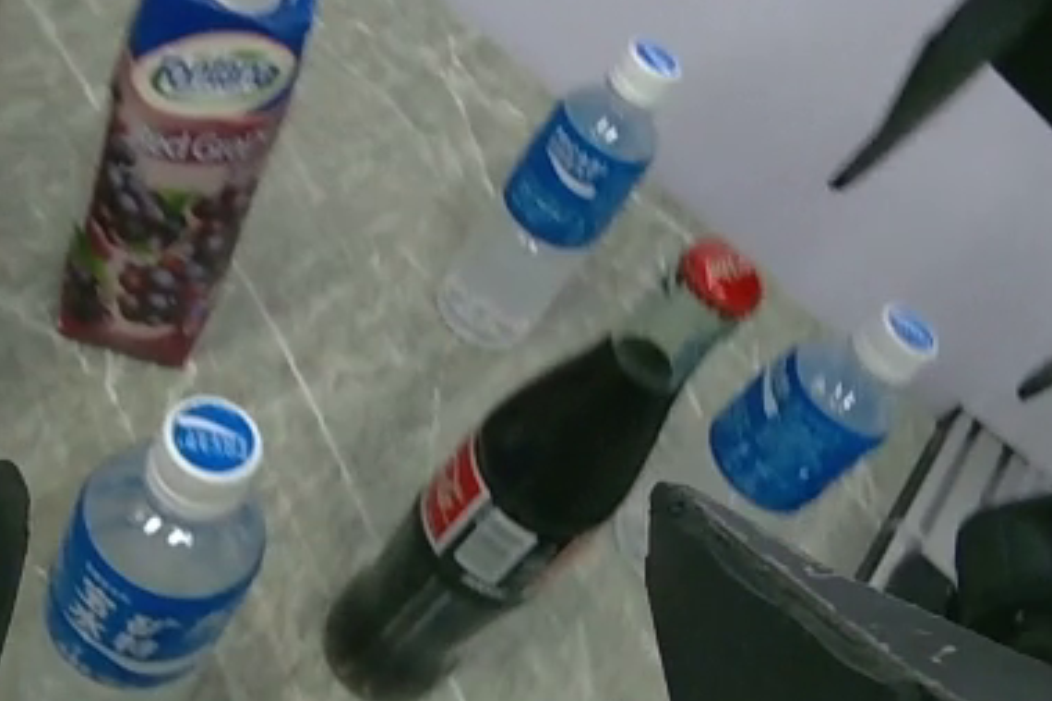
(1) If the gripper picked up the Pocari Sweat bottle at (x=591, y=151), would it bring it closer to the camera or farther from the camera to place it at the cola bottle at (x=541, y=475)?
Solution: Closer.
(2) The cola bottle at (x=541, y=475) remains still. In the picture, must the Pocari Sweat bottle at (x=591, y=151) travel down or up to get to it?
Solution: Down.
(3) Hey, can you tell me if the cola bottle at (x=541, y=475) is wider than 0.02 meters? (yes/no)
Solution: Yes.
(4) The Pocari Sweat bottle at (x=591, y=151) wider than 0.1 meters? (yes/no)
Solution: No.
